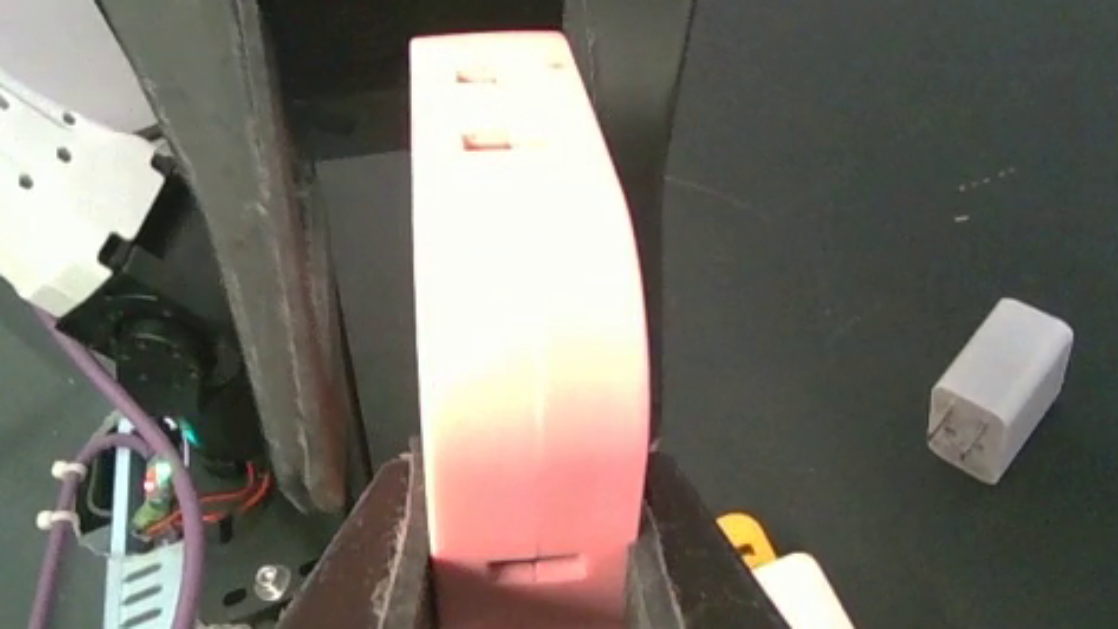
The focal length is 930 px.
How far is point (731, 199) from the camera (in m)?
0.498
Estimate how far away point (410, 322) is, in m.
0.496
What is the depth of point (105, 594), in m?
0.424
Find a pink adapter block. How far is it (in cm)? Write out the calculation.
Pixel: (528, 277)
Edges: (422, 394), (648, 382)
Apparent span = sqrt((648 - 422)^2 + (394 - 382)^2) = 226 px
Physical span ≈ 1.6 cm
Depth = focal length * physical span / apparent span = 930 * 1.6 / 226 = 6.6 cm
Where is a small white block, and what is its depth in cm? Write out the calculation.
Pixel: (991, 398)
Edges: (948, 460), (1047, 316)
Apparent span = sqrt((1047 - 948)^2 + (460 - 316)^2) = 175 px
Physical span ≈ 6.7 cm
Depth = focal length * physical span / apparent span = 930 * 6.7 / 175 = 35.6 cm
